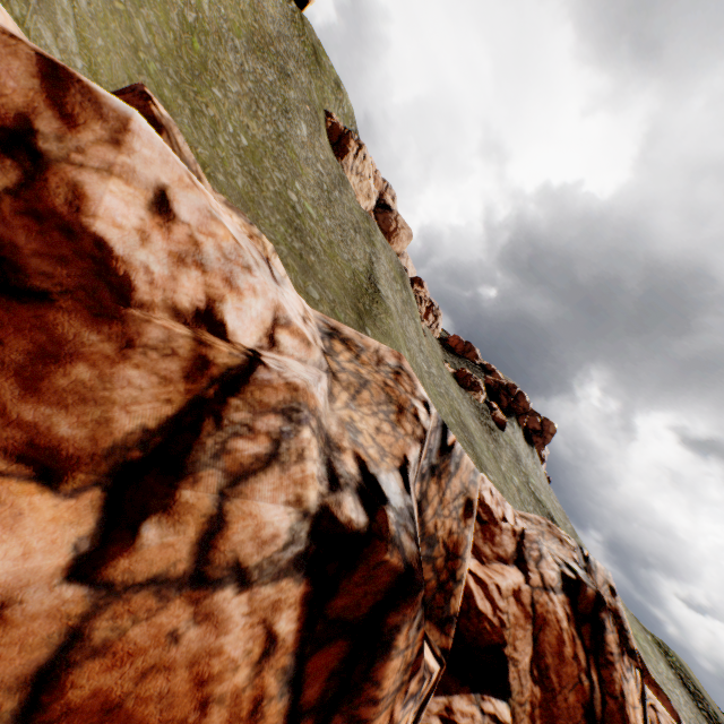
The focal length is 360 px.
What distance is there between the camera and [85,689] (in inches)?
122

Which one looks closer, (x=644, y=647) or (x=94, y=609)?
(x=94, y=609)

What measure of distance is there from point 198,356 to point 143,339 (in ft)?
1.93

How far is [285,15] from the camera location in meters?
56.3

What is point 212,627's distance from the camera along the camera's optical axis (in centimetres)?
387

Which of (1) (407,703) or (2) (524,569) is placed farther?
(2) (524,569)

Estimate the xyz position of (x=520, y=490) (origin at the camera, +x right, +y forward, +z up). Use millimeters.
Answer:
(21253, 48406, -17169)

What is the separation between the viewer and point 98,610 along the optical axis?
3203mm

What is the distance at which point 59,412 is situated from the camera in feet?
11.6

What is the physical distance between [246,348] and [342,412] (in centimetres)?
212

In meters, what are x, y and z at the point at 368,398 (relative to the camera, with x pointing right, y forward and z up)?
(0.12, 7.04, -0.71)

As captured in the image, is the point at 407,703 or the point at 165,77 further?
the point at 165,77

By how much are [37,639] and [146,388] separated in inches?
87.6

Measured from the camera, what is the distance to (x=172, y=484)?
155 inches

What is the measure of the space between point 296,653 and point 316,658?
1.41 ft

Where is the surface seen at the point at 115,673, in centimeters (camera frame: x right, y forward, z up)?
(-222, 326, -281)

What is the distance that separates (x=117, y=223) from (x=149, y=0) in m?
28.7

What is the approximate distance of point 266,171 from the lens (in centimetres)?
3042

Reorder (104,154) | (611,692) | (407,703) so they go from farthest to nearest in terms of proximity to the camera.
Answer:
(611,692) → (407,703) → (104,154)

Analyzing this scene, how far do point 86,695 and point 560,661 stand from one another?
16.7 meters

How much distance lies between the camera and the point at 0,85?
3143 millimetres

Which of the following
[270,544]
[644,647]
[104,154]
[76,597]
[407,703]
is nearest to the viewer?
[76,597]

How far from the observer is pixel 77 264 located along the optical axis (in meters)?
3.58
